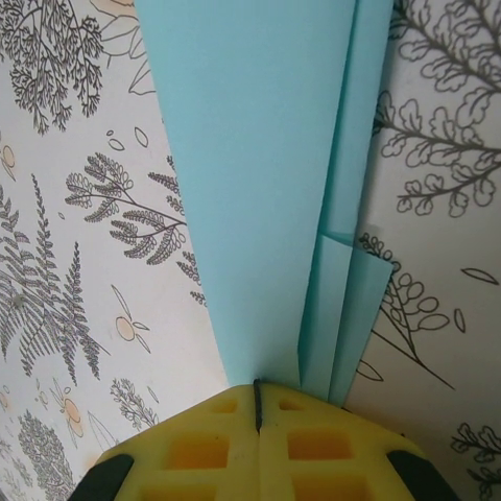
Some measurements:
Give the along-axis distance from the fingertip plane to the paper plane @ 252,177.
~0.006 meters
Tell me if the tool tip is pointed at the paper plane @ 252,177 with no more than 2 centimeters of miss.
No
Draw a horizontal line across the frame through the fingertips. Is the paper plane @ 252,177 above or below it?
Above
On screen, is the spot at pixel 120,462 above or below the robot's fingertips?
Below
